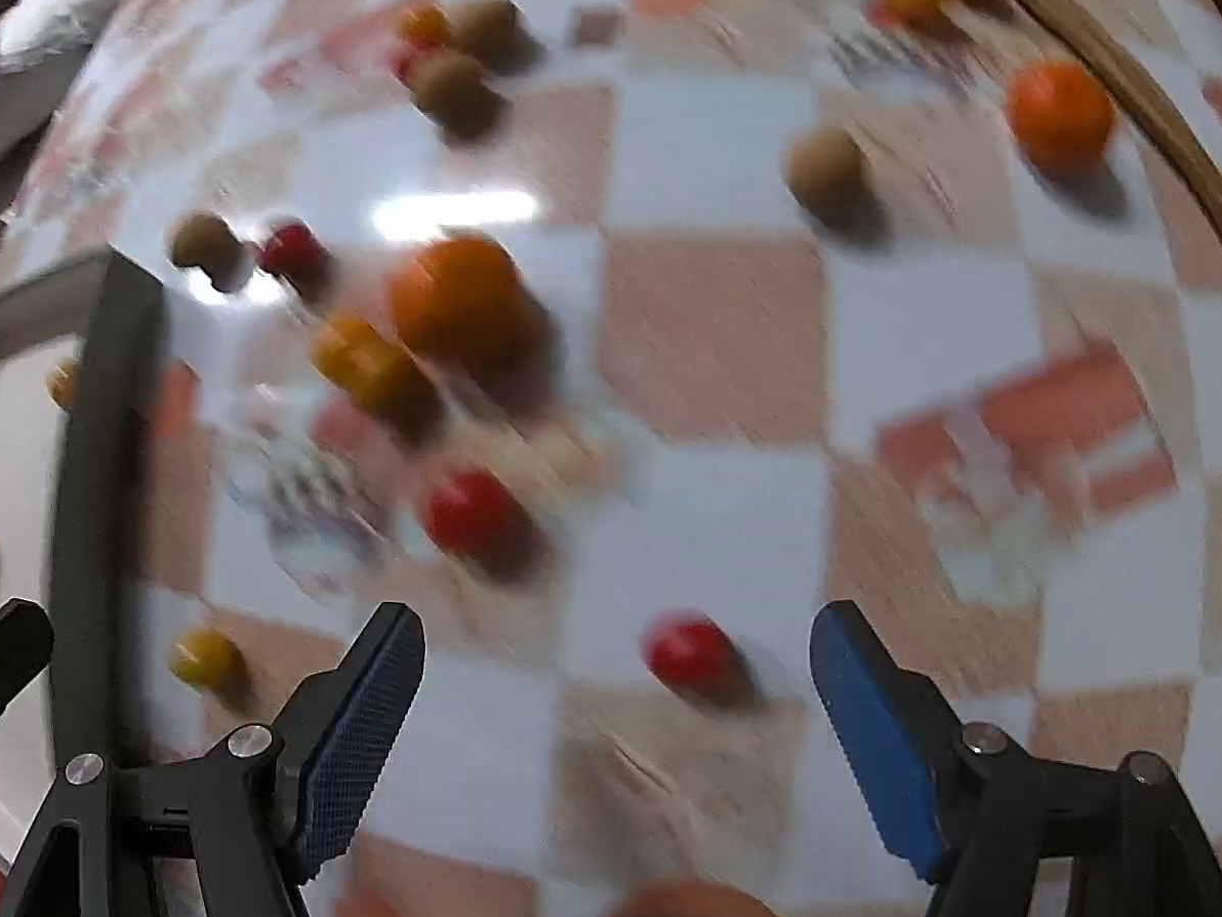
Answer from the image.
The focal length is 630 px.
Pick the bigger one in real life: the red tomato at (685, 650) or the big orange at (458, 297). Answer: the big orange
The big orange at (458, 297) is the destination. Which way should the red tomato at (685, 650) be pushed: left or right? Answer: left
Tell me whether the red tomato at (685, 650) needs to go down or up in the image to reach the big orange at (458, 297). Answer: up
